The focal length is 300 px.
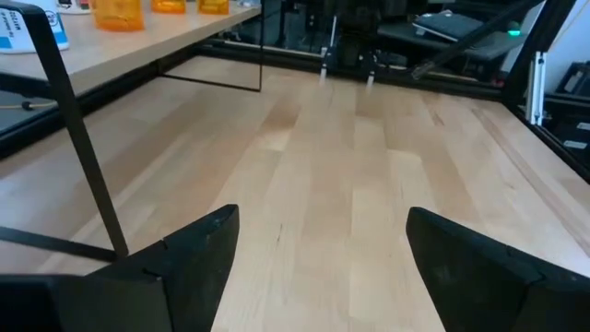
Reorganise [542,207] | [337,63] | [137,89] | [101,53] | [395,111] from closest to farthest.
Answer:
1. [101,53]
2. [542,207]
3. [137,89]
4. [395,111]
5. [337,63]

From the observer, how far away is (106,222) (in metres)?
0.209

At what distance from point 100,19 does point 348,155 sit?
31.1 cm

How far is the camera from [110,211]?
207 mm

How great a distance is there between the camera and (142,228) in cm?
26.4

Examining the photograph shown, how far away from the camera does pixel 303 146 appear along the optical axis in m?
0.426

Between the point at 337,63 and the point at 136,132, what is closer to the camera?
the point at 136,132

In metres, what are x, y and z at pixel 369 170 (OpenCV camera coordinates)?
(0.094, 0.001, 0.394)

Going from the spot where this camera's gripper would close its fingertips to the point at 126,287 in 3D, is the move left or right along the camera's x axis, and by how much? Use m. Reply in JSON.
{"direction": "left", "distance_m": 0.038}

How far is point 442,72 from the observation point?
2.612 ft

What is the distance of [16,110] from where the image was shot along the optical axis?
390mm

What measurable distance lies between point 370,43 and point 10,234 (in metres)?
0.662

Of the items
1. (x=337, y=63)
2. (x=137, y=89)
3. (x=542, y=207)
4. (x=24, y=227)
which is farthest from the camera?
(x=337, y=63)

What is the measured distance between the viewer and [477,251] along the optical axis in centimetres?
7.1

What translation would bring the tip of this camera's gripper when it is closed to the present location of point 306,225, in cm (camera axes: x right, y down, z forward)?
(-0.1, 3.6, 18.3)

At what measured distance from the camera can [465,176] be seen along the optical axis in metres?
0.414

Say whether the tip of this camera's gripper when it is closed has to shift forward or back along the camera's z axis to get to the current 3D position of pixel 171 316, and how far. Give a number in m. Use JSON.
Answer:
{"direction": "back", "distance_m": 0.048}

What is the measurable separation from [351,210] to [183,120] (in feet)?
0.942

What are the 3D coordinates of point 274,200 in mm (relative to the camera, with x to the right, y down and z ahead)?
(-25, 33, 317)

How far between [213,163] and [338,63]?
1.483 ft

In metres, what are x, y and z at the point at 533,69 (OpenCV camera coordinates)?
(0.553, -0.234, 0.692)

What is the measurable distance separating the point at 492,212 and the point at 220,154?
339 mm

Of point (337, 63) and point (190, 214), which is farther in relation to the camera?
point (337, 63)

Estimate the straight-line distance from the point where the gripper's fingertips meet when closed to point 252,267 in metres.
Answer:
0.154

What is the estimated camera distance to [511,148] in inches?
20.28

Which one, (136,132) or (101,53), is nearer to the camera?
(101,53)

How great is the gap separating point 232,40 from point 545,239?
0.770 m
